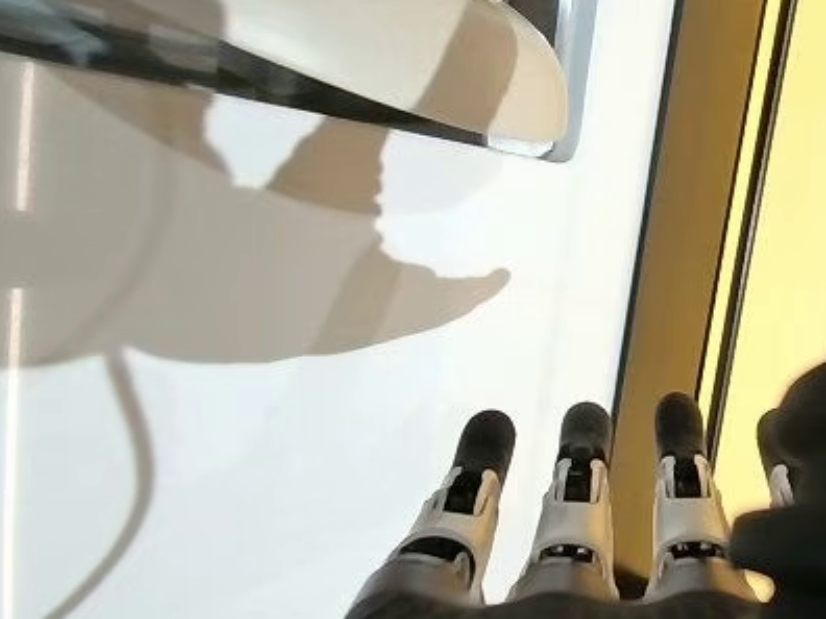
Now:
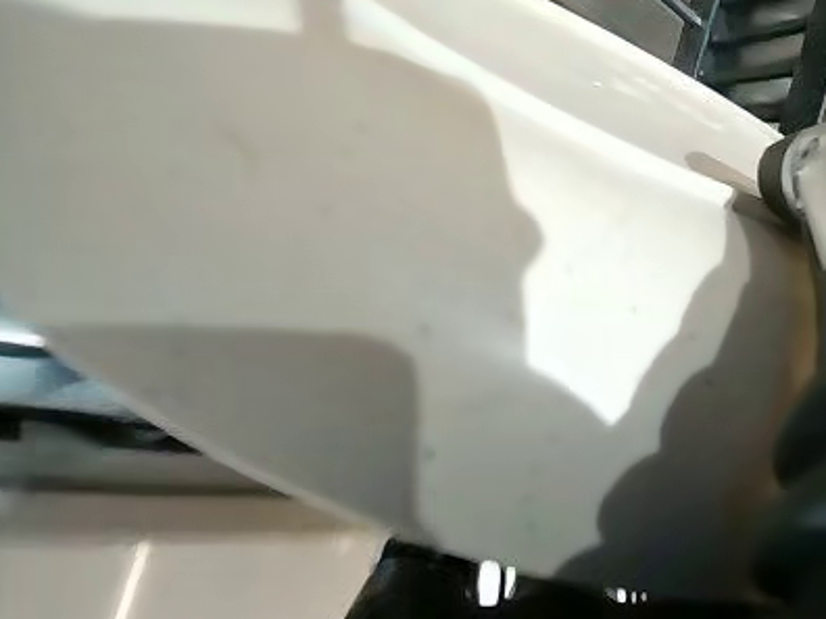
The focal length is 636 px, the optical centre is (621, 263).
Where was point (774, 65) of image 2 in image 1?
out of view
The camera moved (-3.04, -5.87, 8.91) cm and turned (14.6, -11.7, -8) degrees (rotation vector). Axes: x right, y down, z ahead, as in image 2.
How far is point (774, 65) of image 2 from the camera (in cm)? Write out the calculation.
Match in image 1: out of view, so can't triangulate
Depth ≈ 24.7 cm
